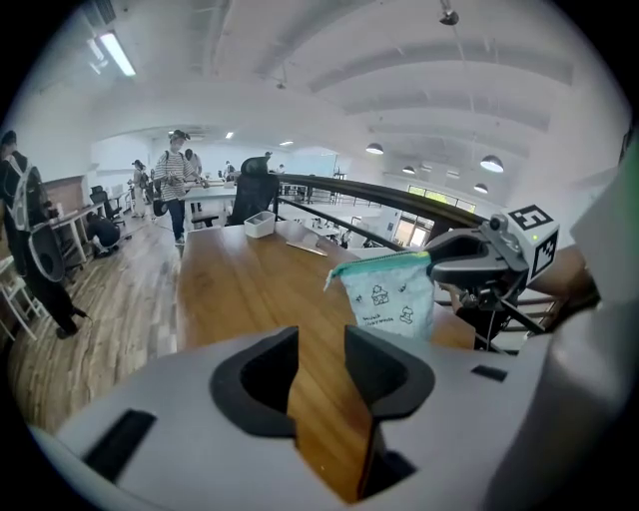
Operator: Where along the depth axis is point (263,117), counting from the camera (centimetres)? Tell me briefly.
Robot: Looking through the camera, point (263,117) is about 301.2 centimetres away.
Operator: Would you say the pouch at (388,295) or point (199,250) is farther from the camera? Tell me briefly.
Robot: Looking at the pouch at (388,295) and point (199,250), the one further back is point (199,250).
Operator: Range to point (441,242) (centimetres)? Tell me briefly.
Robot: Relative to the camera, point (441,242) sits at a depth of 17.1 centimetres.
